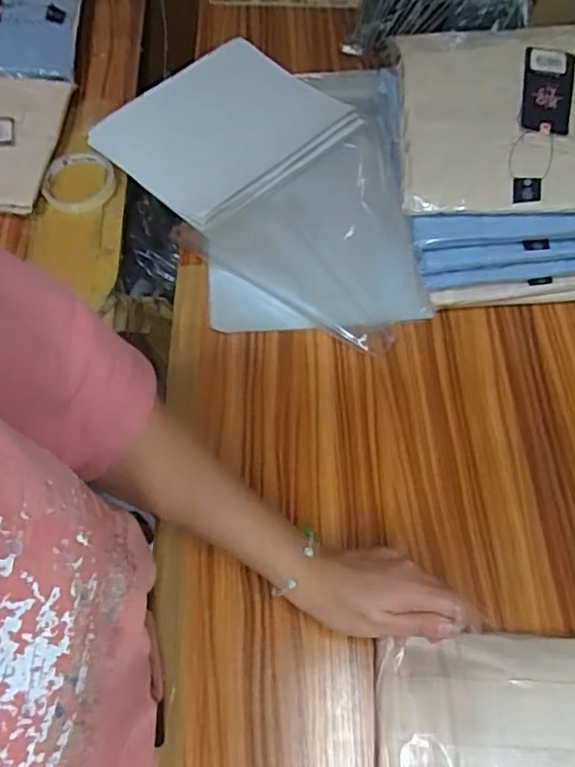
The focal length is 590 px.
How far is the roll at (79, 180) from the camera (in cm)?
67.6
